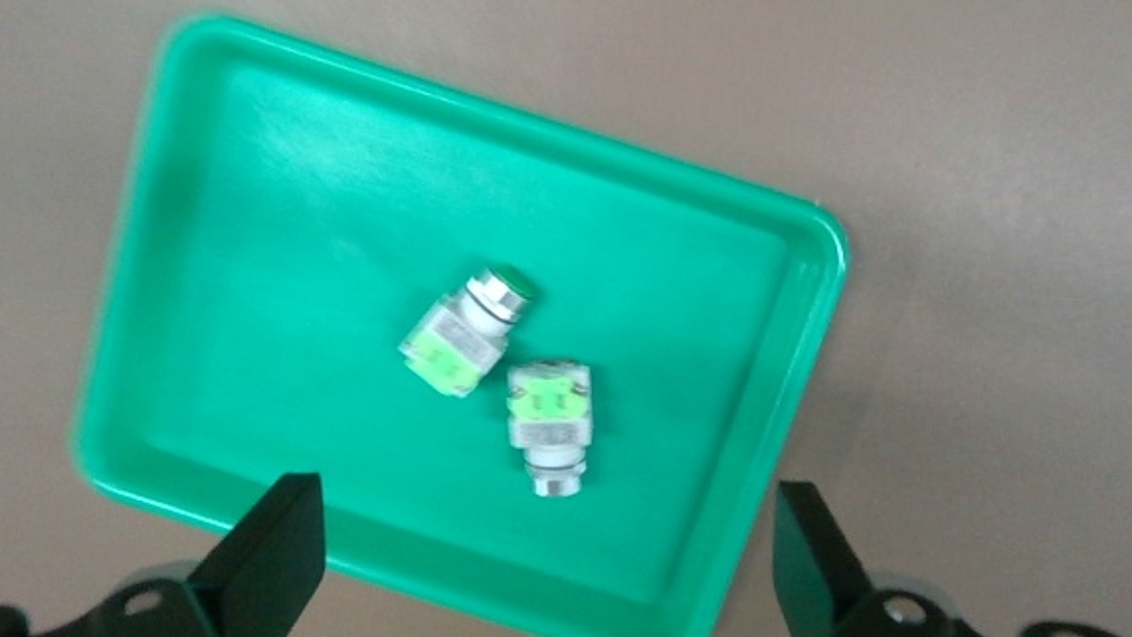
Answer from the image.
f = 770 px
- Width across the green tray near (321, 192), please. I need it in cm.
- Best guess: 33.6 centimeters.
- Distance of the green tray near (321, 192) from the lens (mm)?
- 385 millimeters.
